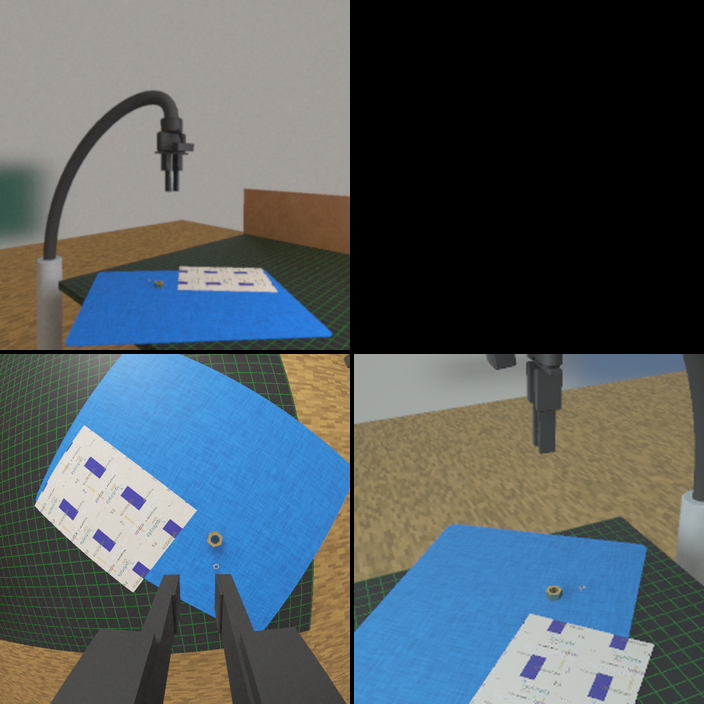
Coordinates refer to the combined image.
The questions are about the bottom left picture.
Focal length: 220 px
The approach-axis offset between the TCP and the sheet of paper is 29.2 centimeters.
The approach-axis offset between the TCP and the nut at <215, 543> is 28.3 centimeters.
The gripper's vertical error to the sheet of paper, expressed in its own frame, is 3.0 centimeters up.
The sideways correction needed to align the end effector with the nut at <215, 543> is 3.5 centimeters to the right.
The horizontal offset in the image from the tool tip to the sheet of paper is 16.3 centimeters to the left.
